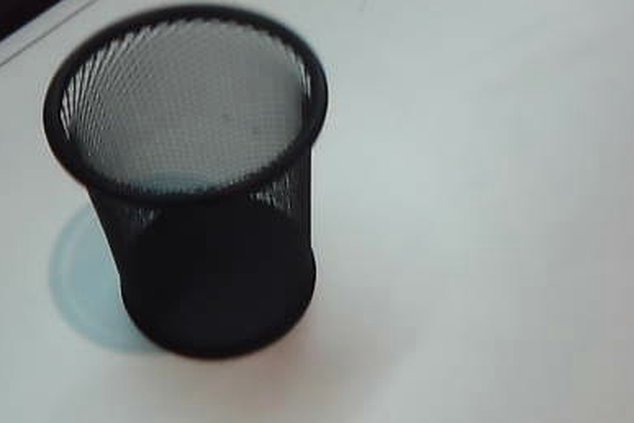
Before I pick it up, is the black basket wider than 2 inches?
Yes
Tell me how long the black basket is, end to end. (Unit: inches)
Roughly 5.1 inches
